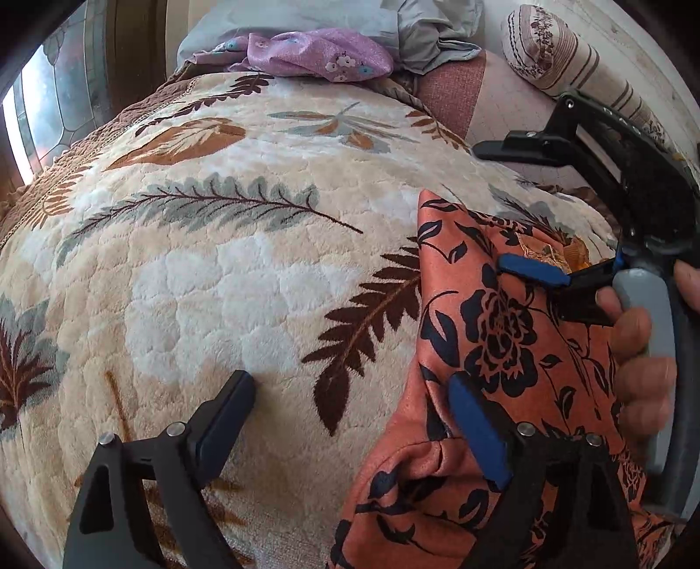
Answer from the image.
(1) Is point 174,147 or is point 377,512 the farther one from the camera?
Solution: point 174,147
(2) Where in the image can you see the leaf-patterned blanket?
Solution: 245,280
